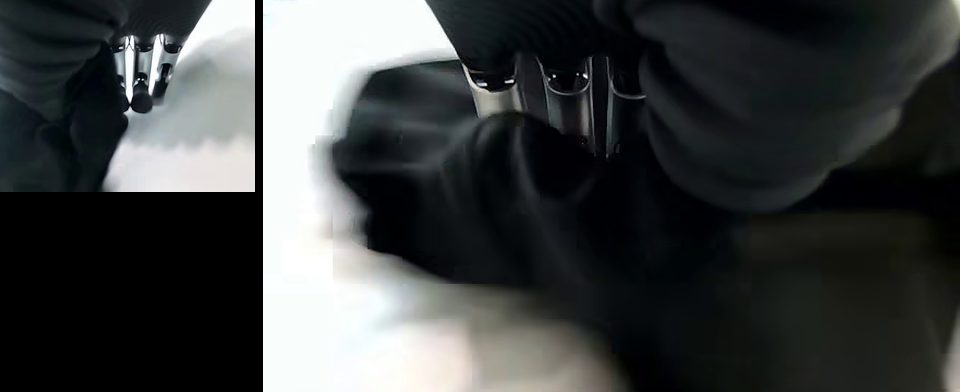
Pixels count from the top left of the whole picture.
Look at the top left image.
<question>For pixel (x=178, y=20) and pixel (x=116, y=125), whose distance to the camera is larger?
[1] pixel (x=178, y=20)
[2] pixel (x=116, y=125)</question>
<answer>[2] pixel (x=116, y=125)</answer>
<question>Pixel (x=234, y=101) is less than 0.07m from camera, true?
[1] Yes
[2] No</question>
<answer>[2] No</answer>
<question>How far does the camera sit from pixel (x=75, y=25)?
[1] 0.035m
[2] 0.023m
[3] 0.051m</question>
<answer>[3] 0.051m</answer>
